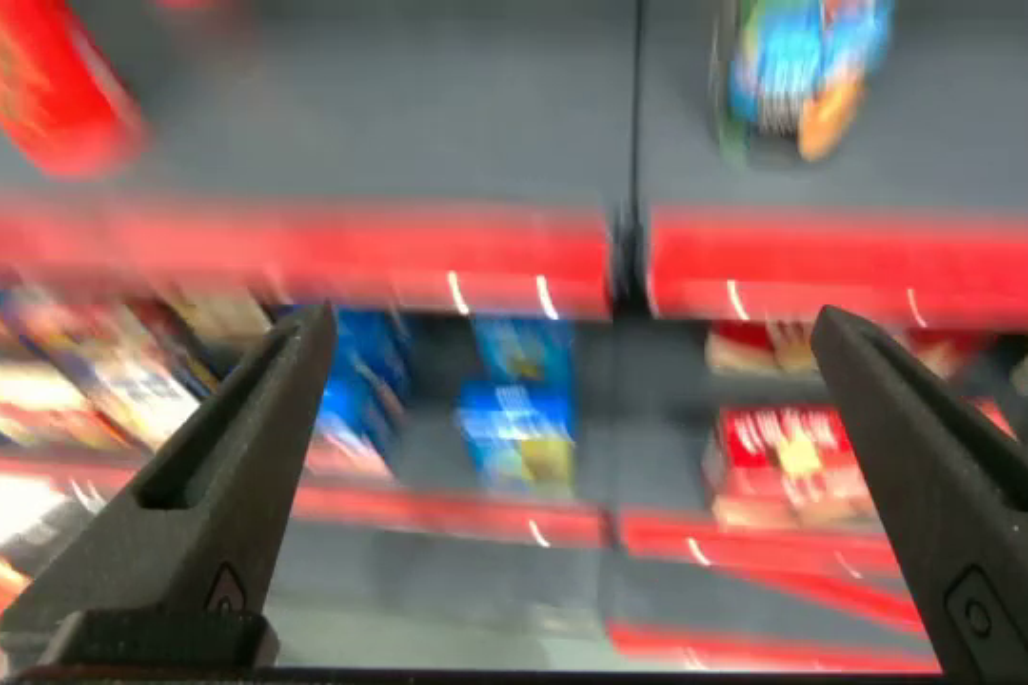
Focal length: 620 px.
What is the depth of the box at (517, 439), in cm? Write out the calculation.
Actual size ≈ 10.0 cm
Opposite edges: (465, 437), (572, 442)
Apparent size = √((572 − 465)² + (442 − 437)²) = 107 px
Depth = focal length × actual size / apparent size = 620 × 10.0 / 107 = 57.9 cm
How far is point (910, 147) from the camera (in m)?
0.30
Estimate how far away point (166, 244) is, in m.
0.33
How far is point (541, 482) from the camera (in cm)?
66.2
